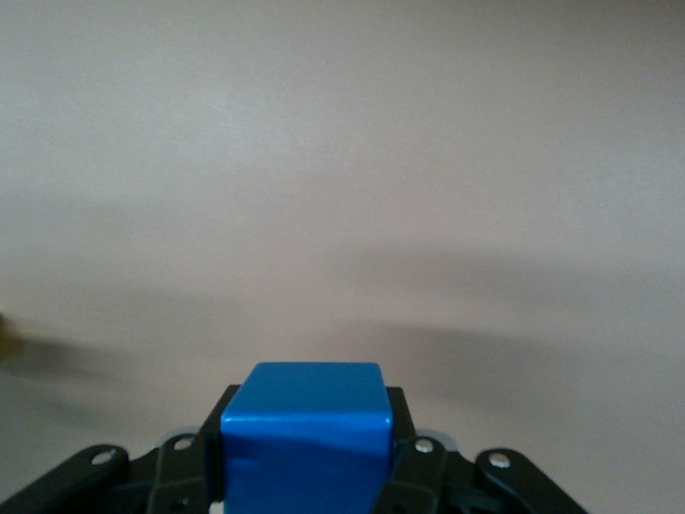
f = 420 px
Q1. Between the blue block seen at (304, 446) and point (91, 424), what's the distance? Answer in cm. Use a full sentence.
A1. distance from the blue block seen at (304, 446) to point (91, 424) is roughly 32.8 centimeters

Q2. Between point (480, 416) and point (454, 434), what's the distance? Answer in cm. Use a full sentence.
A2. distance from point (480, 416) to point (454, 434) is roughly 2.6 centimeters

Q3. Between point (491, 362) and point (316, 209), what's the distance? Answer in cm. Use a full sentence.
A3. distance from point (491, 362) to point (316, 209) is roughly 18.1 centimeters

Q4. Between point (309, 161) and point (459, 243), what's the distance? Answer in cm. Use a full sentence.
A4. distance from point (309, 161) to point (459, 243) is roughly 12.8 centimeters

Q5. what depth is the blue block seen at (304, 446) at
Answer in cm. Use a full sentence.
A5. The distance from the camera to the blue block seen at (304, 446) is 12.0 centimeters.

